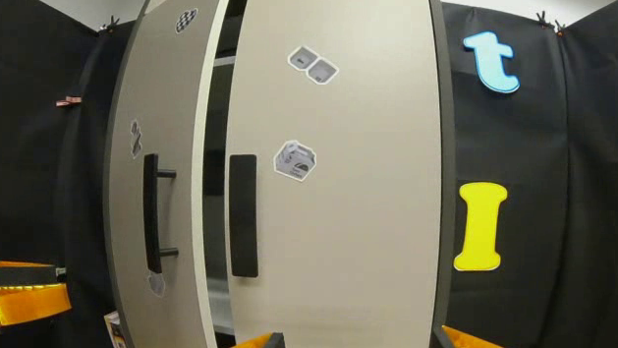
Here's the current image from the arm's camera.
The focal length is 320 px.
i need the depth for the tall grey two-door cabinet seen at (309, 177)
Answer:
about 38.6 centimetres
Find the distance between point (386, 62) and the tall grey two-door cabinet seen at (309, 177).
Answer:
about 19.7 centimetres
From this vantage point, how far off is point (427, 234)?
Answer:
about 35.7 centimetres
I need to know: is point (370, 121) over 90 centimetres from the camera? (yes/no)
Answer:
no
